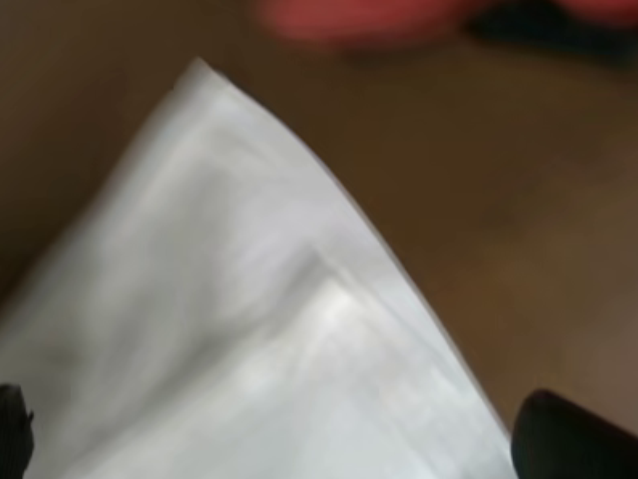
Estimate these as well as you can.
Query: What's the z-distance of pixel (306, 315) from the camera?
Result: The depth is 30.0cm.
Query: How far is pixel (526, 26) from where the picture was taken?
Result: Pixel (526, 26) sits about 27.9cm away.
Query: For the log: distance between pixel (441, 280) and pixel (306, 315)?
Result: It's about 7.7cm.
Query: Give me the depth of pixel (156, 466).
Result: About 31.6cm from the camera.
